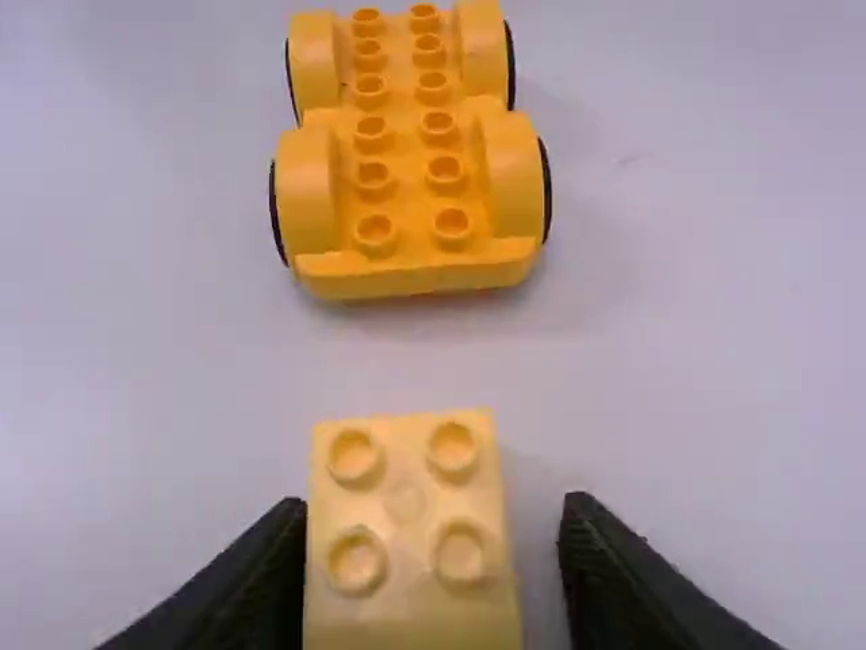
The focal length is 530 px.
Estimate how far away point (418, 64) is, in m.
0.14
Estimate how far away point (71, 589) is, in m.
0.10
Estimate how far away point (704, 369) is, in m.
0.12
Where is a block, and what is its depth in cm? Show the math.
Location: (406, 522)
Endpoints: (307, 529), (508, 529)
Size in pixels = 508 - 307 = 201 px
Physical size: about 3.0 cm
Depth = focal length * physical size / size in pixels = 530 * 3.0 / 201 = 7.9 cm
